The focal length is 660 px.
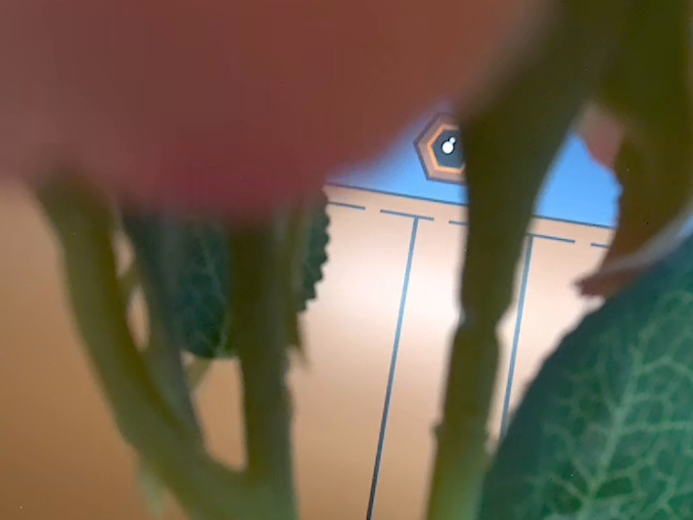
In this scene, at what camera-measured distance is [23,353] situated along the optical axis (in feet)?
1.40

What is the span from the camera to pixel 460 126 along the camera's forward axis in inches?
2.83

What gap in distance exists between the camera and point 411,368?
0.41 m

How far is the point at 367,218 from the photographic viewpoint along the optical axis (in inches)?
17.07

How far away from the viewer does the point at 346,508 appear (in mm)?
389

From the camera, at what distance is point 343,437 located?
0.40 metres

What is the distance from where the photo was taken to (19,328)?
432 mm

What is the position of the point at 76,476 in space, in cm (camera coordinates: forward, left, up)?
(40.5, 17.3, -13.0)

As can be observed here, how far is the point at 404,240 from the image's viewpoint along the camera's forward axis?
1.407ft

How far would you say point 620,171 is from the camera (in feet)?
0.26

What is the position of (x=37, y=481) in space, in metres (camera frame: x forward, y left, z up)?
(0.406, 0.199, -0.134)
